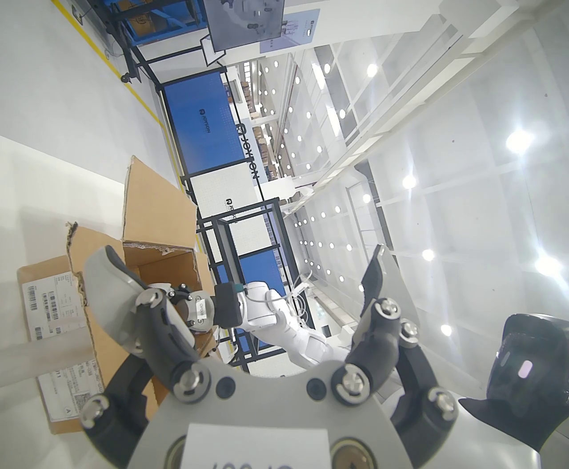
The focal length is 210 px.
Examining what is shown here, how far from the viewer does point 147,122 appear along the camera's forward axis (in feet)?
8.261

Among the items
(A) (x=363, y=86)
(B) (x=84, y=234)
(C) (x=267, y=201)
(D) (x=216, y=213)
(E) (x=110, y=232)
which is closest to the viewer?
(B) (x=84, y=234)

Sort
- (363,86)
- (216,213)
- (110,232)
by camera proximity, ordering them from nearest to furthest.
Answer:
(110,232) < (216,213) < (363,86)

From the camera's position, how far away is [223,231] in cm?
120.4

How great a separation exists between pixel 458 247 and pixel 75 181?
221.50 inches

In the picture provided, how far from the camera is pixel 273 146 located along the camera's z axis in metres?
6.272

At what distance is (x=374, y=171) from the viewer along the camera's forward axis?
17.628 ft

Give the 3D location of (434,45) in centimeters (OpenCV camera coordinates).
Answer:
(291.7, -347.0, 344.5)

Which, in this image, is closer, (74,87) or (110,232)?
(110,232)

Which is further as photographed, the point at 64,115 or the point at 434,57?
the point at 434,57

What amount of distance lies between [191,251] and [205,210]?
2.837 metres

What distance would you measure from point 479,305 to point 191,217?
5.645 meters

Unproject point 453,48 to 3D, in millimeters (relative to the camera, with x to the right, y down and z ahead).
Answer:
(3125, -3291, 3276)

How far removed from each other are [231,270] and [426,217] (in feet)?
16.301

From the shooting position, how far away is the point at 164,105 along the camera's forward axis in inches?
128.13

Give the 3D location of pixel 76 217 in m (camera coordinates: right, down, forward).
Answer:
(-0.371, -0.040, 0.385)

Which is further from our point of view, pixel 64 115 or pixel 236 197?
pixel 236 197

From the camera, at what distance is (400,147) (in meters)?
4.743

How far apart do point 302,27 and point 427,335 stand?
6504 millimetres

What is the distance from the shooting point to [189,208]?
1.697ft

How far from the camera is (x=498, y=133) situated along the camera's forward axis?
346.5cm

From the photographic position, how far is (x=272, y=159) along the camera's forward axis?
6303 millimetres

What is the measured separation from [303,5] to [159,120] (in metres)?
2.441
